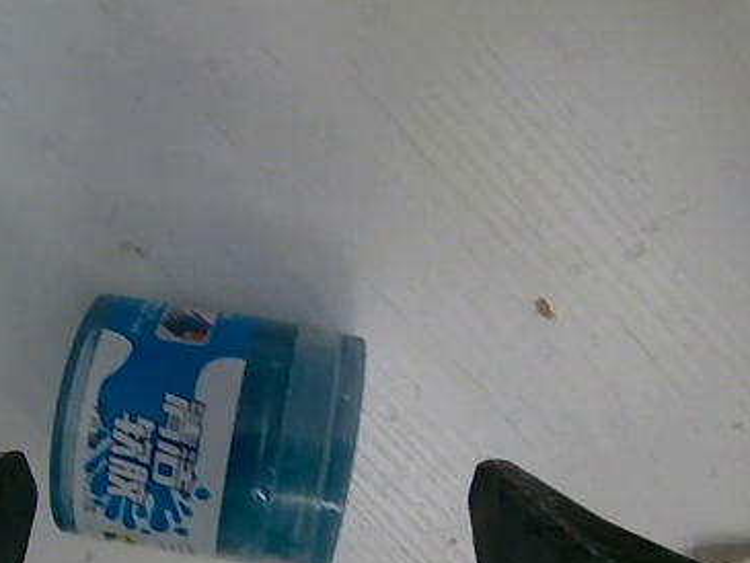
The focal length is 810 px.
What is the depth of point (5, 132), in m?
0.226
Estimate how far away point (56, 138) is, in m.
0.225
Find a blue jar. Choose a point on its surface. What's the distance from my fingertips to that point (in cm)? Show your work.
Where the fingertips would meet: at (247, 474), depth ≈ 14.9 cm
Blue jar: at (206, 426), depth ≈ 18.5 cm
Ahead = object depth − fingertip depth = 18.5 − 14.9 = 3.6 cm
Right of the fingertips ≈ -1.1 cm
Down from the fingertips ≈ -0.7 cm
Total distance = √(ahead² + right² + down²) = √(3.6² + (-1.1)² + (-0.7)²) = 3.8 cm
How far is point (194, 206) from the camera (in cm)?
23.0
